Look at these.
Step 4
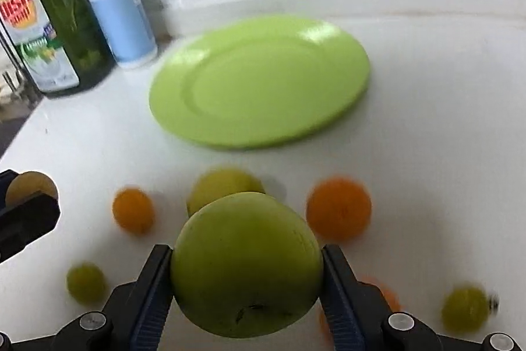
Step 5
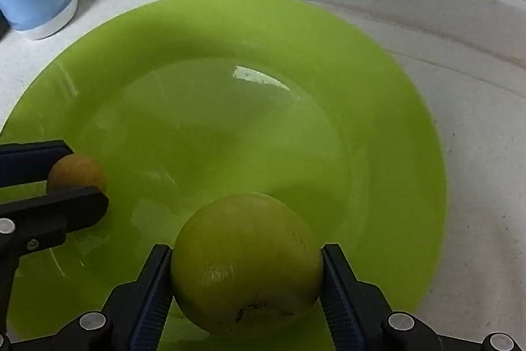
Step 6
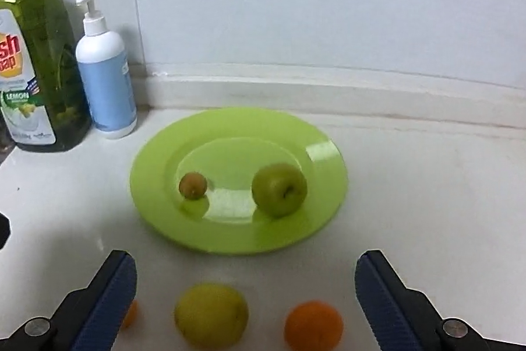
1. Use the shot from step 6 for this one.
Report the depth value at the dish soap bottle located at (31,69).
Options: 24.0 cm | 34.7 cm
34.7 cm
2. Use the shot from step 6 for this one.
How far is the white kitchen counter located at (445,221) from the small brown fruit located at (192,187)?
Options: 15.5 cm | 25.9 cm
25.9 cm
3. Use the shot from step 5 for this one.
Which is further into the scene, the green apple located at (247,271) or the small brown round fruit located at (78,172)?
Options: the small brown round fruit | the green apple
the small brown round fruit
